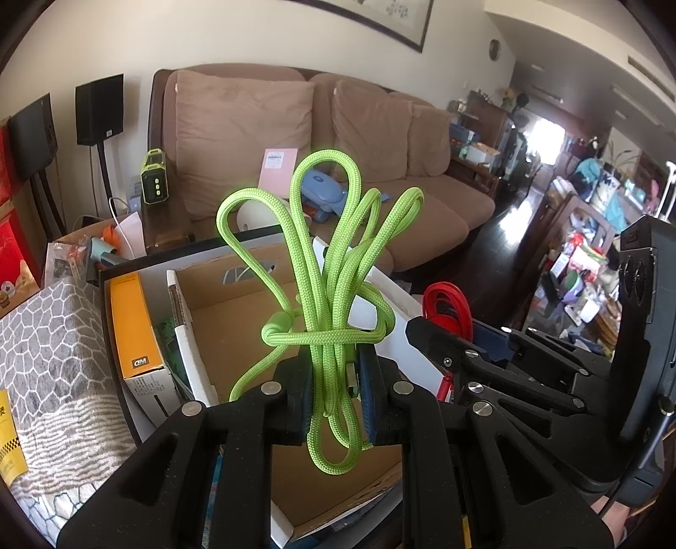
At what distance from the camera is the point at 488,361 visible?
0.105 meters

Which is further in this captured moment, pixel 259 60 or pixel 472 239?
pixel 472 239

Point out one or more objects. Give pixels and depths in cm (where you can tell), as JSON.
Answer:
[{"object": "grey patterned cloth", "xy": [51, 346]}, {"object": "open cardboard box", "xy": [236, 321], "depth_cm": 26.3}]

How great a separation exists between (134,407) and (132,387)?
1.7 centimetres

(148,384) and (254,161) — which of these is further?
(254,161)

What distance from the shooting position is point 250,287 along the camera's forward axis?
293 mm

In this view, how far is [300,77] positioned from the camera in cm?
86.9

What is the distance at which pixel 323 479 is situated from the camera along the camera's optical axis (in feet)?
0.503

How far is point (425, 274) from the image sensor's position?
136.4cm

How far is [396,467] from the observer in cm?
16.5

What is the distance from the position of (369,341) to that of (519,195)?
4642mm

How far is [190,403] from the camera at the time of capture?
0.214ft

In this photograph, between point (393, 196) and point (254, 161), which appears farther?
point (393, 196)

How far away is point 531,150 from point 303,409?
466.1cm

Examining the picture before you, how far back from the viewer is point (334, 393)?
3.65 inches

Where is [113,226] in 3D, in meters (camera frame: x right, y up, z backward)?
(-0.672, 0.138, -0.565)

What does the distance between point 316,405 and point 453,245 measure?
3.774ft

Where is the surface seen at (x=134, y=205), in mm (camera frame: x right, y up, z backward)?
(-656, 217, -642)
